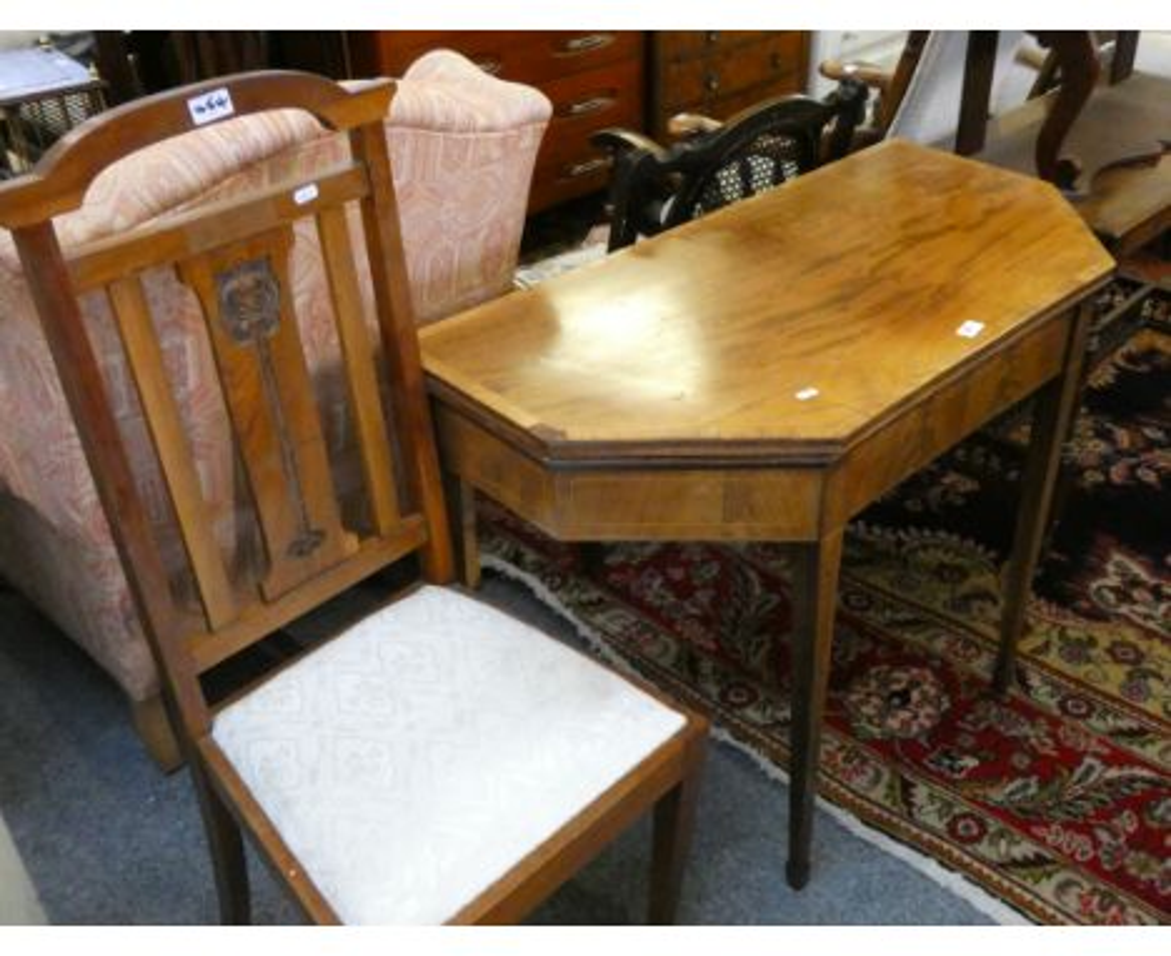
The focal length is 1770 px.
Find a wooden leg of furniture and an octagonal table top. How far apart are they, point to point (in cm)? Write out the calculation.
Wooden leg of furniture: at (1039, 491), depth ~ 223.4 cm
Octagonal table top: at (776, 316), depth ~ 200.1 cm
Offset across the image ~ 40.8 cm
Depth offset = 223.4 - 200.1 = 23.3 cm
Distance = sqrt(offset across the image**2 + depth offset**2) = sqrt(40.8**2 + 23.3**2) = 47.0 cm
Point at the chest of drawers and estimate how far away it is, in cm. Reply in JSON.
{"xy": [551, 68], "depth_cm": 369.1}
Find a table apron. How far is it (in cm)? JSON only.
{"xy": [746, 486], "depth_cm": 182.7}
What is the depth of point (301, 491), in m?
1.909
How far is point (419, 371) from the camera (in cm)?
193.4
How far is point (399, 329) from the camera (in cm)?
191.2
